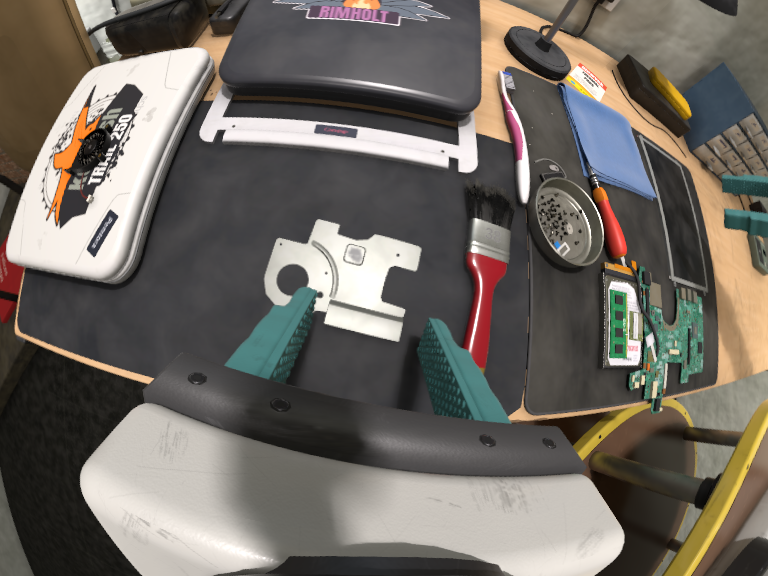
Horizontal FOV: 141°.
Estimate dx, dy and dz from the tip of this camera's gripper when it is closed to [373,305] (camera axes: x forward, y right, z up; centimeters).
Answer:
(4.0, 0.1, 0.8)

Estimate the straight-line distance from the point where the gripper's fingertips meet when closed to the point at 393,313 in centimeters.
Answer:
4.4

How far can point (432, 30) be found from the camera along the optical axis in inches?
9.09

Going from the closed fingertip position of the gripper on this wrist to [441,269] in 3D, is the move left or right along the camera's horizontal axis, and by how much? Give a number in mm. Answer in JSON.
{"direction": "right", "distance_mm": 53}

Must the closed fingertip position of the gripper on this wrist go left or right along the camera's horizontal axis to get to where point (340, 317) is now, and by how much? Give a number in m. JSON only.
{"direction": "left", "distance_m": 0.021}

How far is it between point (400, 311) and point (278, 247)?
0.102 meters

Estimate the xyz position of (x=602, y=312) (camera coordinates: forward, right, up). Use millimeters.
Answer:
(251, 212, -24)

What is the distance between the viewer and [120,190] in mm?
177

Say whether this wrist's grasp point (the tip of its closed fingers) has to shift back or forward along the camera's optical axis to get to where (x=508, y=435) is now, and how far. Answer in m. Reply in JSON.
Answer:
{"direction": "back", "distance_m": 0.113}

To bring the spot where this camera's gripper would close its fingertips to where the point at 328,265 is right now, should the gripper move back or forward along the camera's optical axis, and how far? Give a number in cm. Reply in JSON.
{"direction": "forward", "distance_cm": 4.0}

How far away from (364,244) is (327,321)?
0.064 meters

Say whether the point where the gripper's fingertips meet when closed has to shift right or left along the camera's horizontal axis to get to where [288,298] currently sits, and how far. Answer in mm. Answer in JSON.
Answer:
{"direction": "left", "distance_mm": 59}

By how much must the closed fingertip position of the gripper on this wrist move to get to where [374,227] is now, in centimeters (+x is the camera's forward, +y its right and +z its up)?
(5.1, 0.2, 6.7)

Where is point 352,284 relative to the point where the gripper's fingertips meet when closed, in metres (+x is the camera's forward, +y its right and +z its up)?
(0.040, -0.014, 0.023)

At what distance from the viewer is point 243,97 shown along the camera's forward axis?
242 millimetres

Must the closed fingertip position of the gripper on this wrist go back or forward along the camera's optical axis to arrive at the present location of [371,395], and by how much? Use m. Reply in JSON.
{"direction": "forward", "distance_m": 0.028}

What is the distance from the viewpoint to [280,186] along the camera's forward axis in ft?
0.755

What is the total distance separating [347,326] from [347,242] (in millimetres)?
62

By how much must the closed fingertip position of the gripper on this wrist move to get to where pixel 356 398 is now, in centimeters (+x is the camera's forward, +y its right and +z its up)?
(2.6, -1.0, -5.8)

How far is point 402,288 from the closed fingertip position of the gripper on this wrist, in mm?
55
